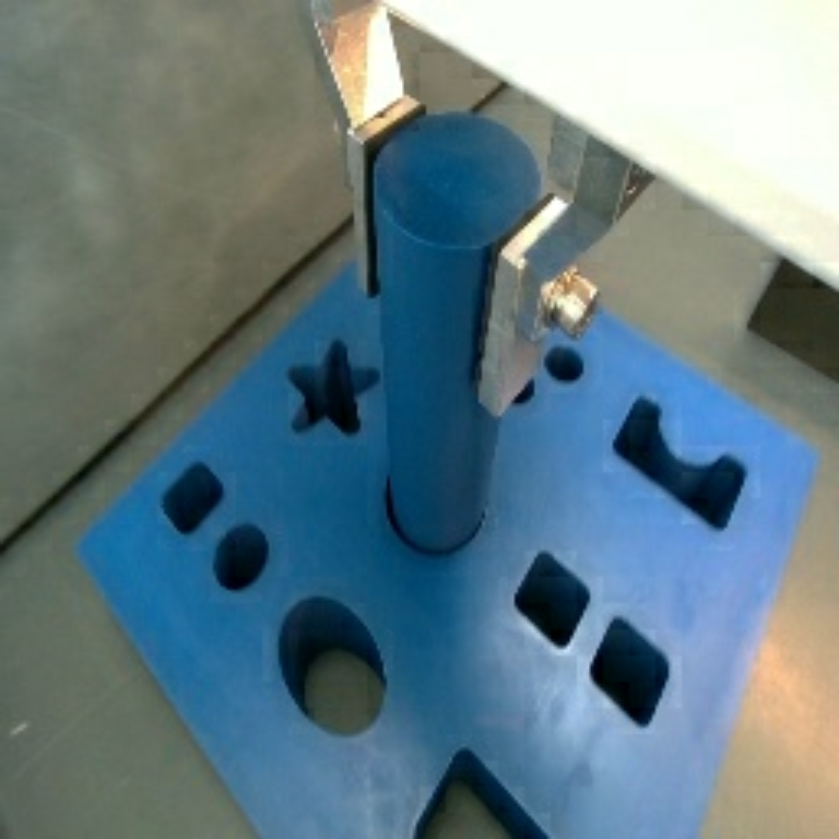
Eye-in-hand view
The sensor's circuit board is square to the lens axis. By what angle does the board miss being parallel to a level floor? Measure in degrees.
38°
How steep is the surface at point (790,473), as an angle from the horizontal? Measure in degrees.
1°
